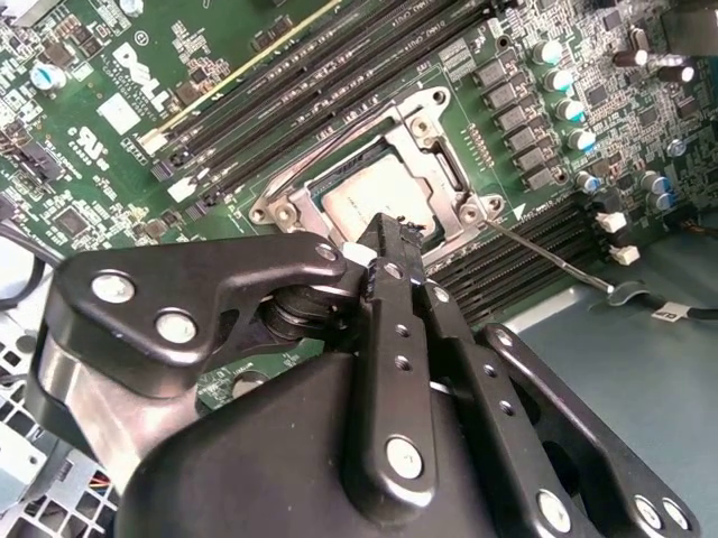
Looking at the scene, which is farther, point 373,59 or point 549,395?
point 373,59

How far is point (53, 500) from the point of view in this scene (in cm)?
21.5

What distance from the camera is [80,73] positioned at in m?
0.17

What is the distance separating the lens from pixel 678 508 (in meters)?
0.08

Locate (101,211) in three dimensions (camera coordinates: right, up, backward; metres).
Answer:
(-0.116, 0.025, -0.200)

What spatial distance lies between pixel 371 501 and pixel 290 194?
0.501 ft

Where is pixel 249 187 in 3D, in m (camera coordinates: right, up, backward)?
(-0.048, 0.035, -0.199)

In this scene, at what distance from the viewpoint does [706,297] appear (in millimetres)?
184

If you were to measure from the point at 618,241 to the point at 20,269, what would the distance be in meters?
0.29

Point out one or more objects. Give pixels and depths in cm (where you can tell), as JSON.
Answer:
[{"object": "cover", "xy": [432, 152], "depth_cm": 19.1}, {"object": "cpu", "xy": [373, 196], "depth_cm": 19.5}, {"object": "thin metal locking lever", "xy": [549, 253]}]

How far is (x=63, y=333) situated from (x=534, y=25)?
7.50 inches

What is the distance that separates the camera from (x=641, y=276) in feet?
0.69

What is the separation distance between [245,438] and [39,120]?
0.612 ft

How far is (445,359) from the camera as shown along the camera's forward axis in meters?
0.10

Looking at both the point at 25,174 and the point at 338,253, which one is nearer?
the point at 338,253

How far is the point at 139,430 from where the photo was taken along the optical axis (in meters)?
0.06

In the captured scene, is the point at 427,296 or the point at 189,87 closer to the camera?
the point at 427,296

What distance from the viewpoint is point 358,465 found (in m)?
0.06
